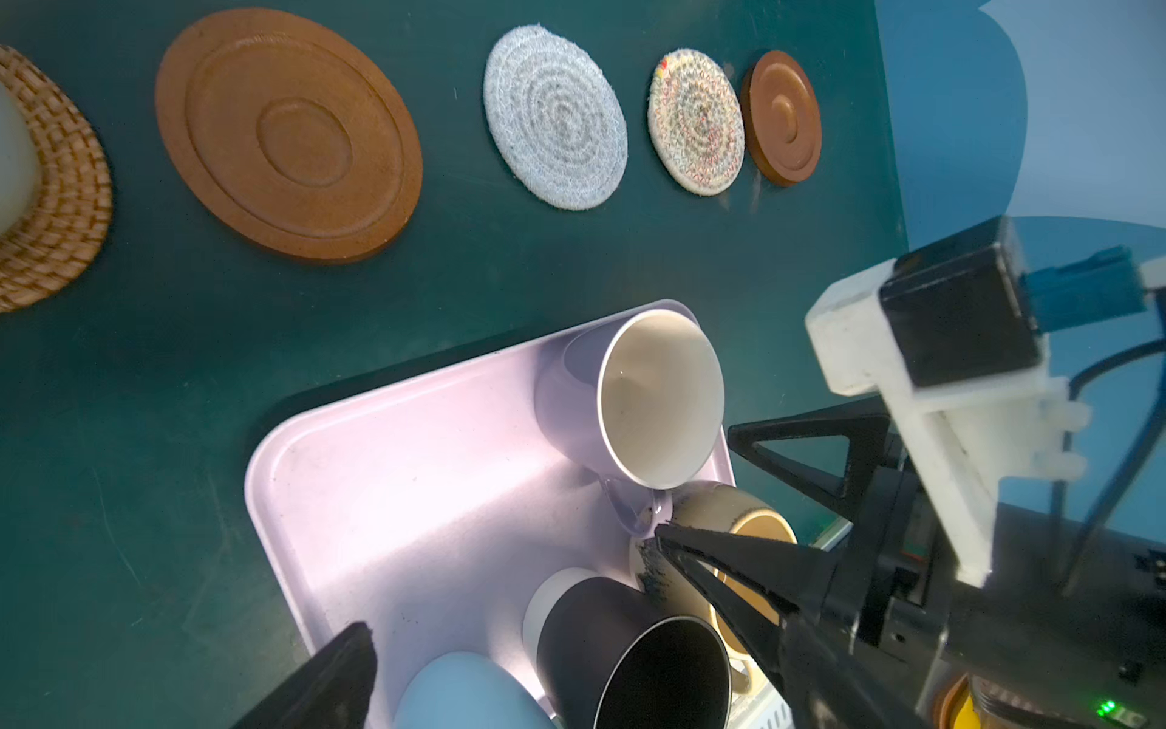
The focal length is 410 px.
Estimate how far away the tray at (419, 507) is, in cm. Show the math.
True size ~ 19.1 cm
Opposite edges: (289, 604), (609, 504)
Size in pixels = sqrt((609 - 289)**2 + (604 - 504)**2) = 335 px
Distance from the camera = focal length * true size / size in pixels = 410 * 19.1 / 335 = 23.4 cm
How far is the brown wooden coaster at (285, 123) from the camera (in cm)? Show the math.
True size ~ 10.6 cm
Opposite edges: (226, 222), (351, 44)
Size in pixels = sqrt((351 - 226)**2 + (222 - 44)**2) = 218 px
Distance from the camera = focal length * true size / size in pixels = 410 * 10.6 / 218 = 19.9 cm
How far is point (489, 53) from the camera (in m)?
0.25
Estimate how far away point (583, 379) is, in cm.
20.8
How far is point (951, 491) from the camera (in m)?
0.11
